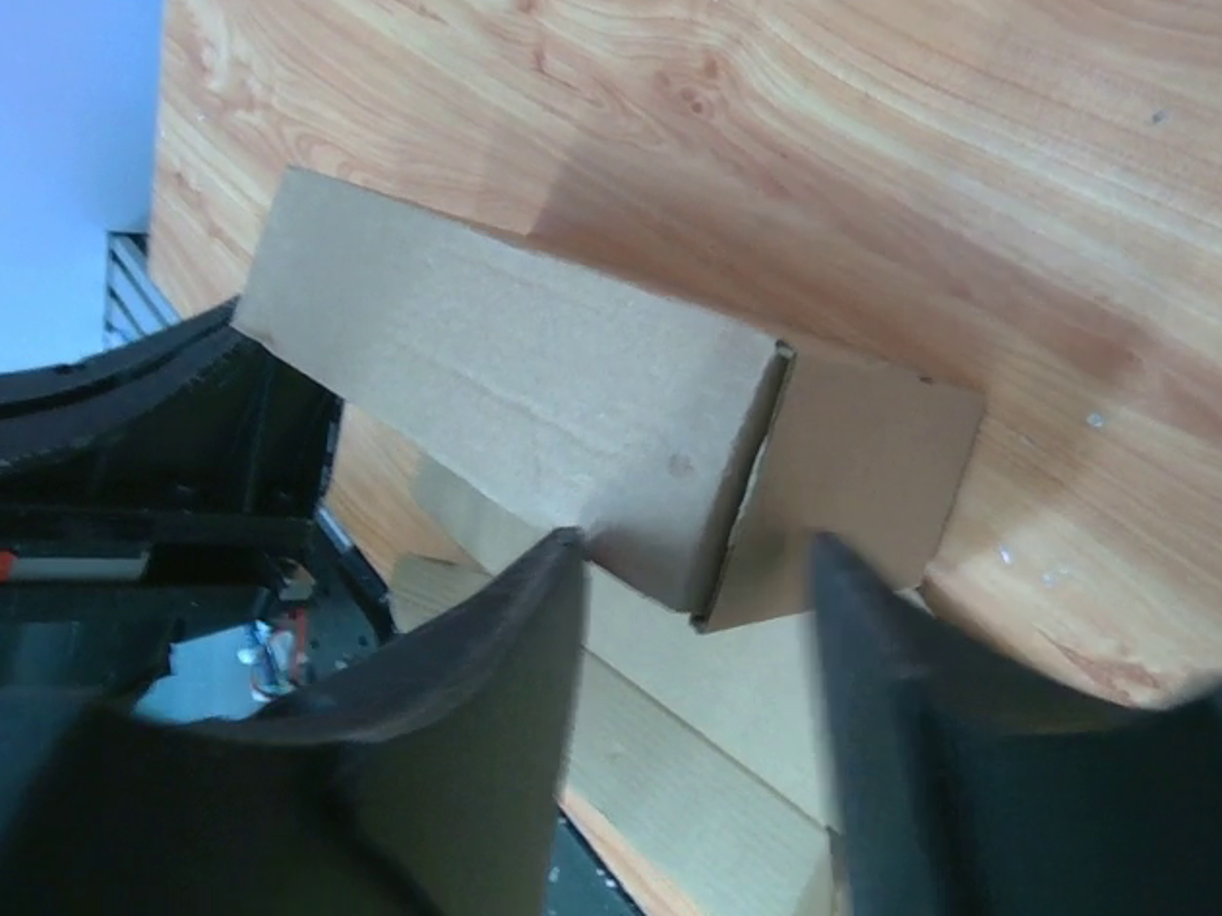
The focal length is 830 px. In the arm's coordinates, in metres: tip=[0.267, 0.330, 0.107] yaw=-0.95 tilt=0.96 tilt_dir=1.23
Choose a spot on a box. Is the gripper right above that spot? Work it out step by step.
Box: pixel (630, 417)
Spot straight below the gripper: (665, 547)
Offset right in the picture ≈ 0.000 m
Offset up in the picture ≈ 0.024 m
Picture right, in the arm's axes = (cos(yaw), sin(yaw)) = (cos(-0.95), sin(-0.95)) = (0.582, -0.813)
Picture up, in the arm's axes = (-sin(yaw), cos(yaw)) = (0.813, 0.582)
Move = offset right × picture right + offset up × picture up = 0.000 × (0.582, -0.813) + 0.024 × (0.813, 0.582) = (0.020, 0.014) m
Goal = tip + move = (0.267, 0.330) + (0.020, 0.014) = (0.287, 0.344) m
Distance to move = √(0.020² + 0.014²) = 0.024 m
Lined up (within 0.02 m)? 0.024 ≥ 0.02, so no
